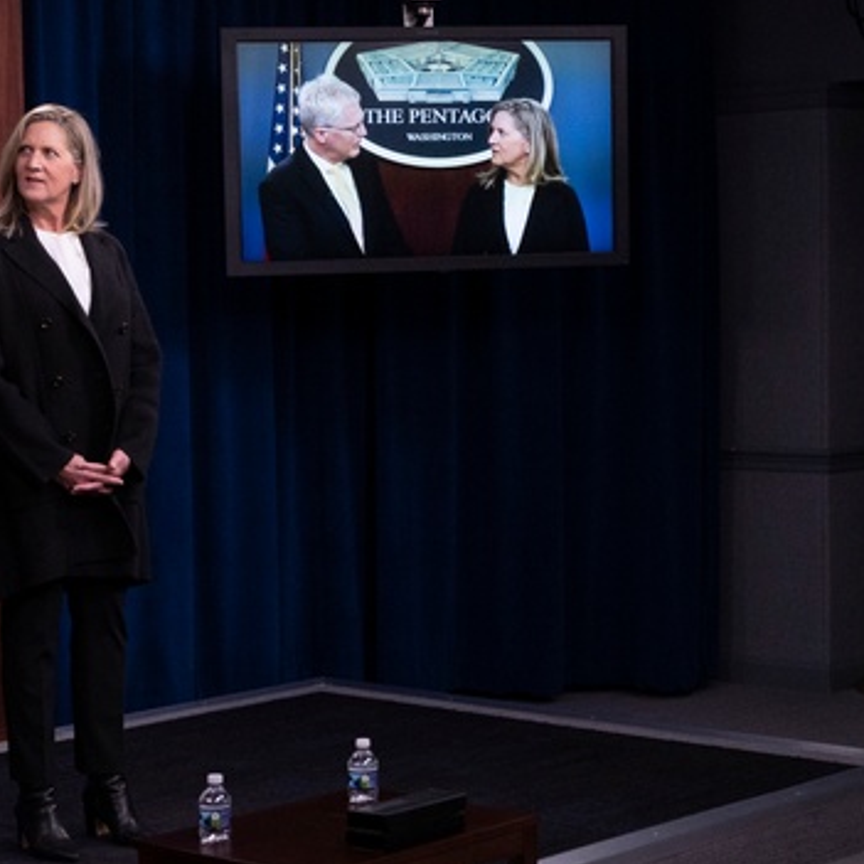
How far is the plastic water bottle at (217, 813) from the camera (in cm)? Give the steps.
Endpoints: (214, 771), (214, 846)
True size: about 13.0 cm
Apparent size = 846 - 771 = 75 px
Focal length: about 2370 px
Distance = focal length * true size / apparent size = 2370 * 13.0 / 75 = 410.8 cm
